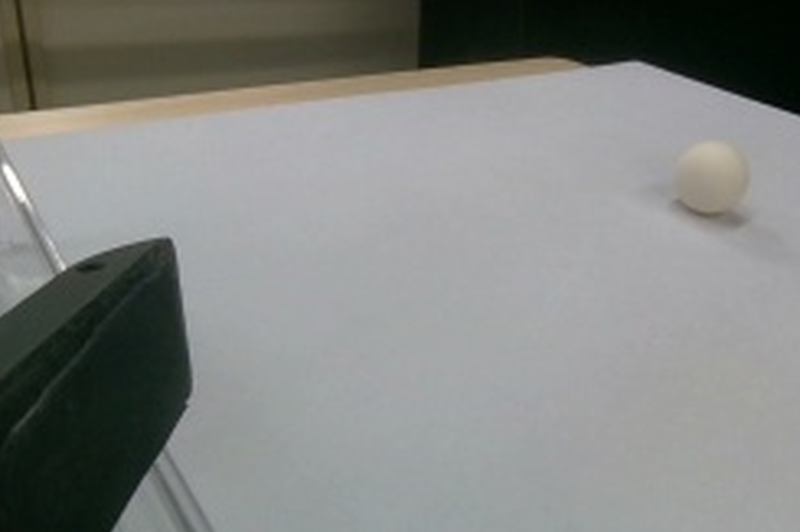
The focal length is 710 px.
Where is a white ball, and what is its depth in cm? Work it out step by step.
Location: (713, 164)
Edges: (677, 177), (749, 177)
Size in pixels = 749 − 677 = 72 px
True size ≈ 3.7 cm
Distance = focal length × true size / size in pixels = 710 × 3.7 / 72 = 36.5 cm
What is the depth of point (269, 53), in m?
1.652
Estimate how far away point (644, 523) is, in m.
0.198
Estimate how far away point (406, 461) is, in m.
0.209
